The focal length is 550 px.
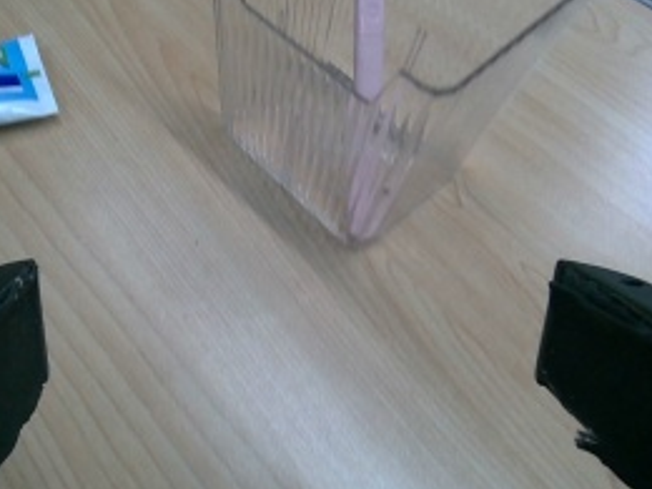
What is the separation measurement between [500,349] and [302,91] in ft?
0.45

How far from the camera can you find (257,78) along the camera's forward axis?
22.2cm

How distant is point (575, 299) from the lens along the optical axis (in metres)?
0.09

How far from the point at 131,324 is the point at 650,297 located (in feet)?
0.61

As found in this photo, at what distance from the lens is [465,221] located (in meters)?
0.27

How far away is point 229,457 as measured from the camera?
0.20m

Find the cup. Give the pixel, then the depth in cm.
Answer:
[302, 111], 21.5 cm

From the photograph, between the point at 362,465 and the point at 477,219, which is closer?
the point at 362,465

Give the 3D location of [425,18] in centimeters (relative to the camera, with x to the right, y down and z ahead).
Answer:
(4.5, -10.6, 26.5)

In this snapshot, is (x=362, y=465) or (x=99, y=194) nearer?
(x=362, y=465)

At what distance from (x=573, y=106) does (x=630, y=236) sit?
83 mm

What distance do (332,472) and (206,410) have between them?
0.05m

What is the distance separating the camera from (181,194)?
10.02 inches

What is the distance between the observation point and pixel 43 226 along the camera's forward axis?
0.768 ft

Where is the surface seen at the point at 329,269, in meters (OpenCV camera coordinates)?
(0.001, 0.011, 0.248)

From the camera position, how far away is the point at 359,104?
190mm

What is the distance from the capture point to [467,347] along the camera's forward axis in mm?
242

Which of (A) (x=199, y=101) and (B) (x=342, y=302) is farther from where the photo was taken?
(A) (x=199, y=101)
